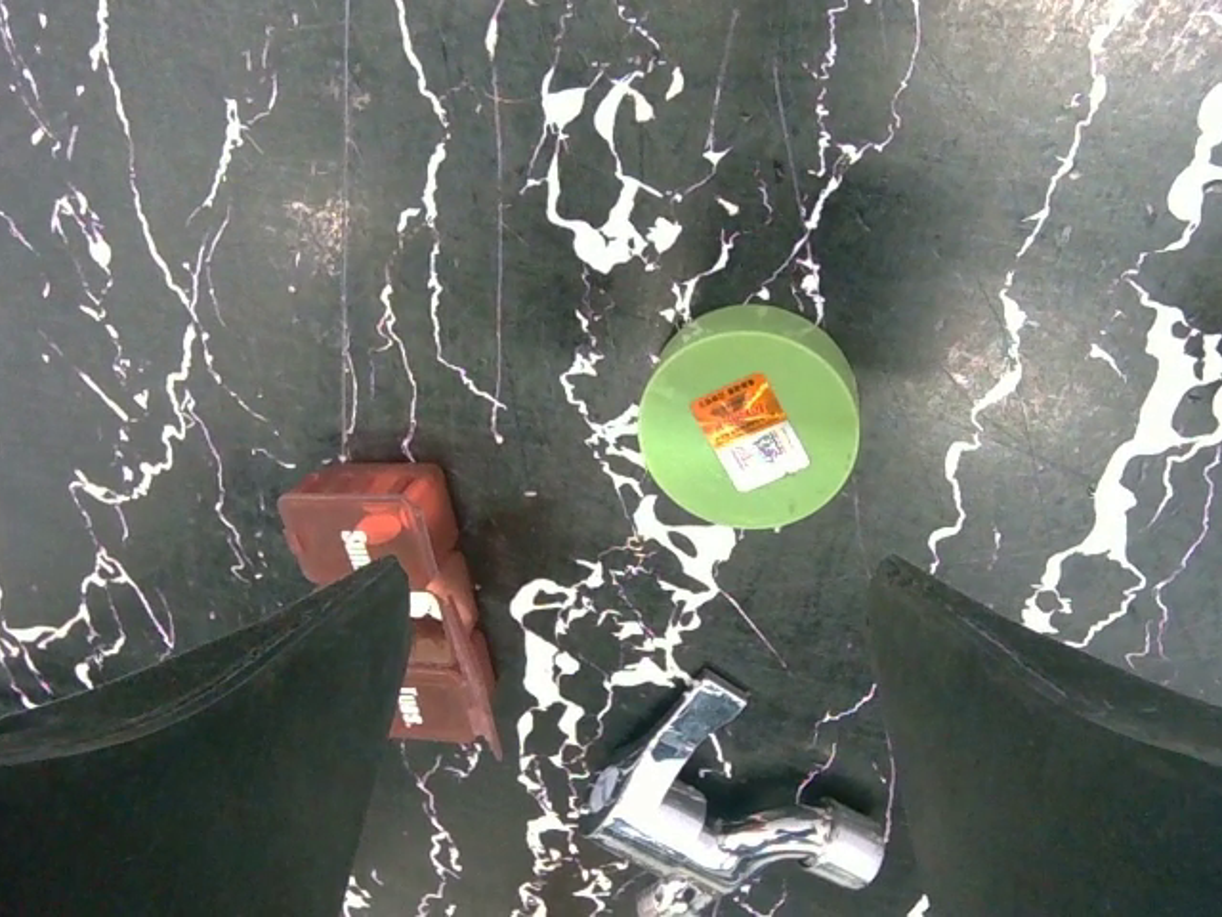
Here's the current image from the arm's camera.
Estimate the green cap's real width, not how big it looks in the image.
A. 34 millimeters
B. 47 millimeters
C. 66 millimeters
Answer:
B. 47 millimeters
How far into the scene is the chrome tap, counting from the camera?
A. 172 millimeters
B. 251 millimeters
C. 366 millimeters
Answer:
B. 251 millimeters
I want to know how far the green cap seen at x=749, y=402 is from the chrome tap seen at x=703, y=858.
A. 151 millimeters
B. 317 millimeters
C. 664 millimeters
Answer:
A. 151 millimeters
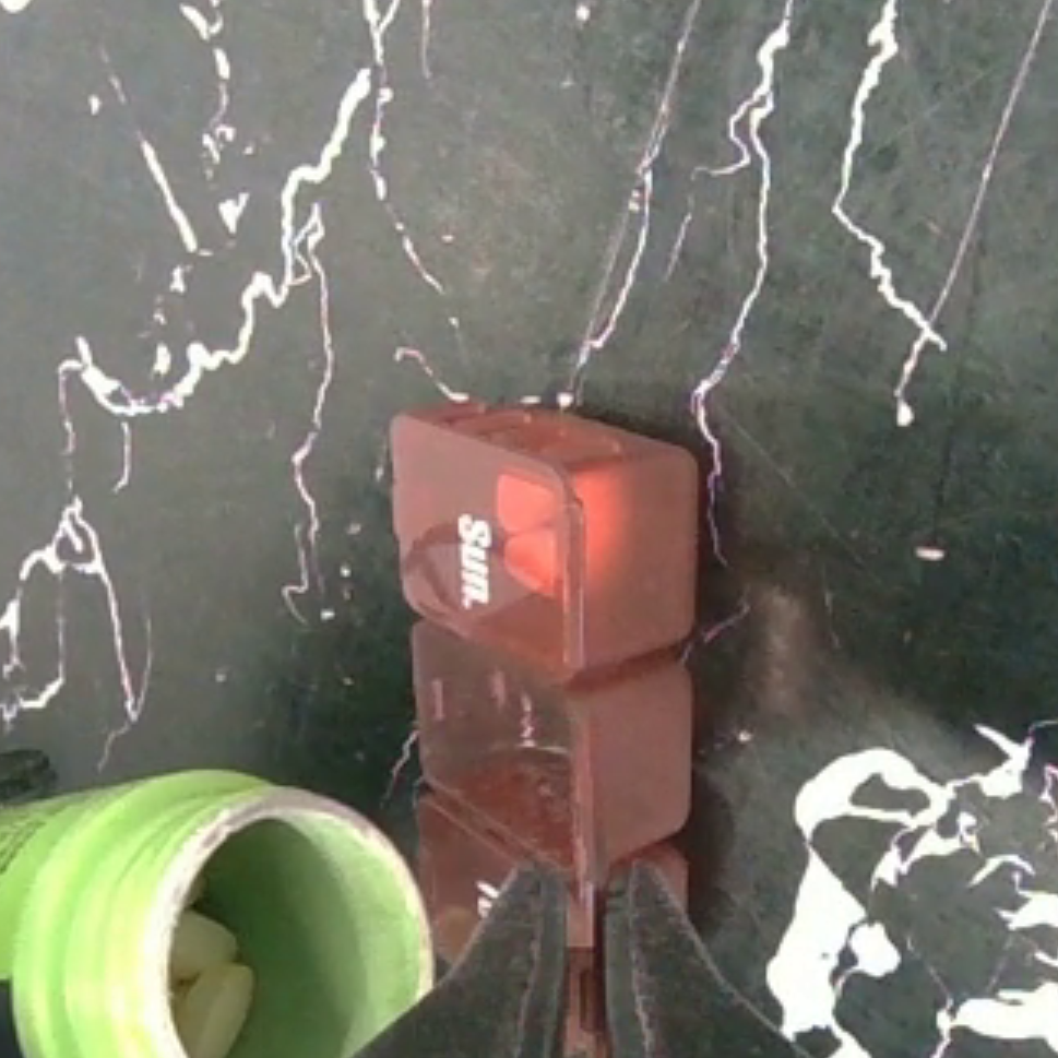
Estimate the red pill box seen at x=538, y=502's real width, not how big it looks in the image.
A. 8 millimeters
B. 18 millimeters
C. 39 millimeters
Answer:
C. 39 millimeters
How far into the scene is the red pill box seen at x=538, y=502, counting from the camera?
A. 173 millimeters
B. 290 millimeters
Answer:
A. 173 millimeters
